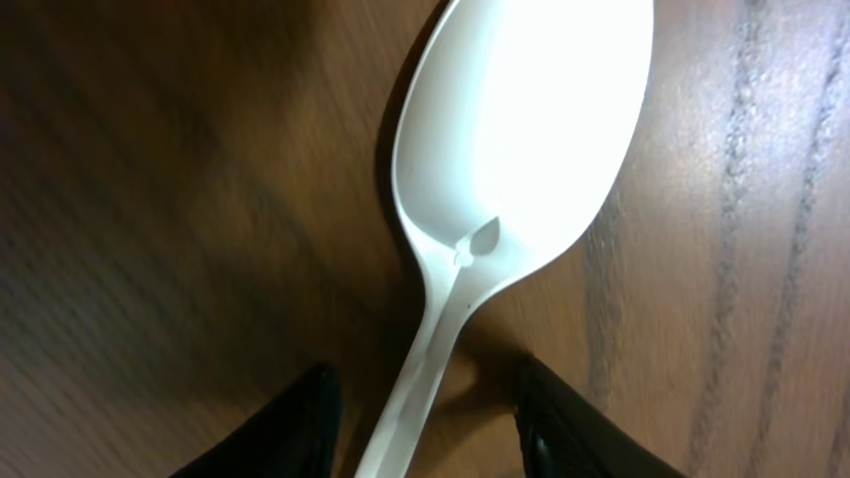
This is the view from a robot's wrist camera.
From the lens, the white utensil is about 6.9 cm away.
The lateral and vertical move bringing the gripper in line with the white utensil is 1.6 cm right and 5.9 cm up.
